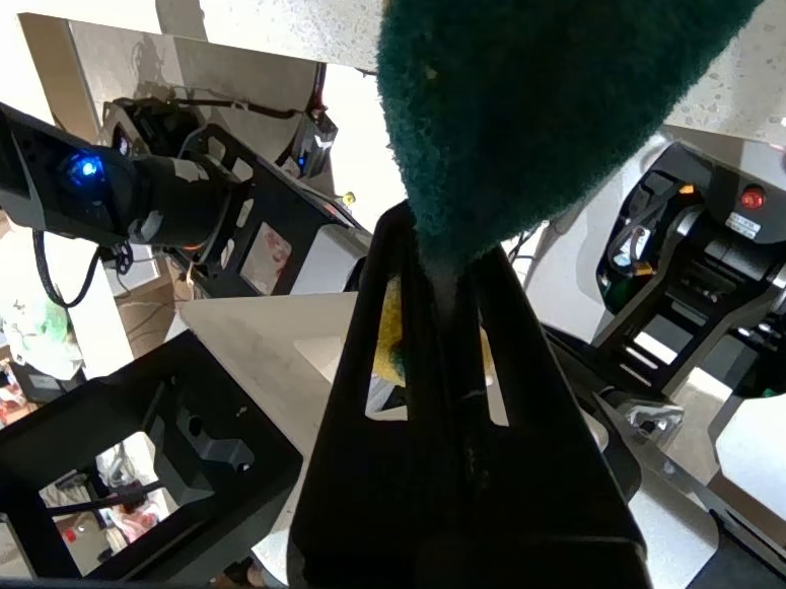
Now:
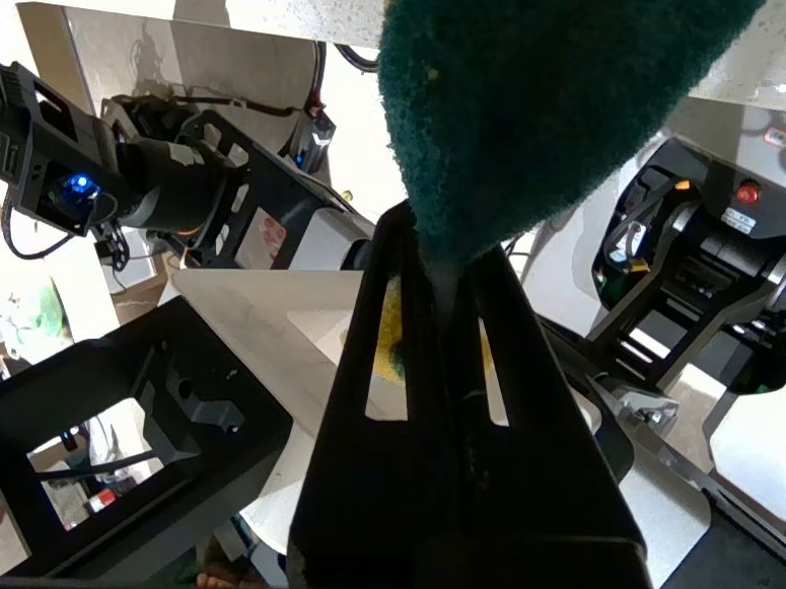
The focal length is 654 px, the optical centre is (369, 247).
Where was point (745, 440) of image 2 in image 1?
[752, 442]
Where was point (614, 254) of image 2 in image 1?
[618, 258]
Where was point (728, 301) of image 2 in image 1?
[734, 305]
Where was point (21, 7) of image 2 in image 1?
[22, 16]
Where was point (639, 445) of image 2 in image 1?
[644, 464]
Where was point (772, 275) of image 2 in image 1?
[777, 279]
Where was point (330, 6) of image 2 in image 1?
[333, 29]
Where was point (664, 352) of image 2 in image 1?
[670, 357]
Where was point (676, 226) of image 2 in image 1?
[680, 230]
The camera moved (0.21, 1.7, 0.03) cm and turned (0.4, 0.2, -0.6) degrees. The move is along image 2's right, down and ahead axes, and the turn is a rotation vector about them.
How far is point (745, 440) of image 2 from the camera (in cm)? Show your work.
Same point in image 1: (752, 442)
Lens distortion: small
With the camera's turn undone = (752, 442) rotated by (-0.4, -0.2, 0.6) degrees = (748, 451)
Shift in y = 451 - 440 = 11 px
Pixels from centre = 451 - 247 = 204 px
Depth = (focal length * move down - pixels from centre * move ahead) / shift = (654 * 1.7 - 204 * 0.03) / 11 = (1111.8 - 6.12) / 11 = 1105.68 / 11 = 100.5 cm
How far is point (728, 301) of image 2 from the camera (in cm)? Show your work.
Same point in image 1: (734, 305)
Lens distortion: small
With the camera's turn undone = (734, 305) rotated by (-0.4, -0.2, 0.6) degrees = (731, 313)
Shift in y = 313 - 301 = 12 px
Pixels from centre = 313 - 247 = 66 px
Depth = (focal length * move down - pixels from centre * move ahead) / shift = (654 * 1.7 - 66 * 0.03) / 12 = (1111.8 - 1.98) / 12 = 1109.82 / 12 = 92.5 cm
